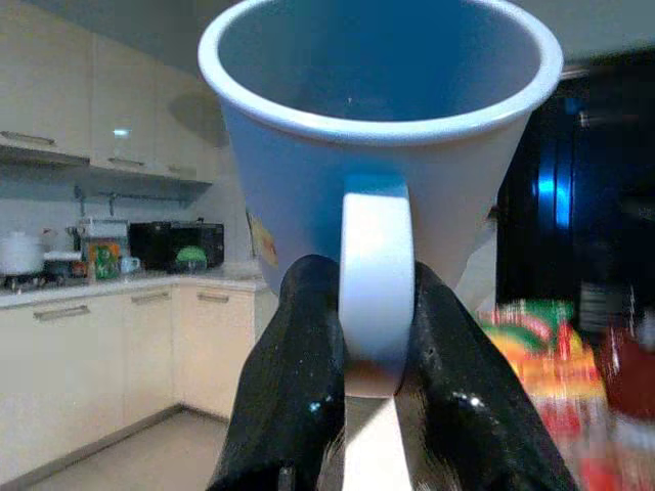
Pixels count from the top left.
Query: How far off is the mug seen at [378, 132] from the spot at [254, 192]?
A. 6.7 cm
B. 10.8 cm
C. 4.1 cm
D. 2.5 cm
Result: C.
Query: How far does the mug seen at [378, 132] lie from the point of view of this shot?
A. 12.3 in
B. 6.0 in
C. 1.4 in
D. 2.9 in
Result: D.
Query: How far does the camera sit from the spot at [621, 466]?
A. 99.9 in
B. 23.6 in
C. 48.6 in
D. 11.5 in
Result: D.
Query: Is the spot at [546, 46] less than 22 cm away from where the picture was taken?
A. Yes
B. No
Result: A.
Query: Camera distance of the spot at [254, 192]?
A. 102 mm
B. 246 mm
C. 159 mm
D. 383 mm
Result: A.
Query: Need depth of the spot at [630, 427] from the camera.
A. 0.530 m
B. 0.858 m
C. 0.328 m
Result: C.
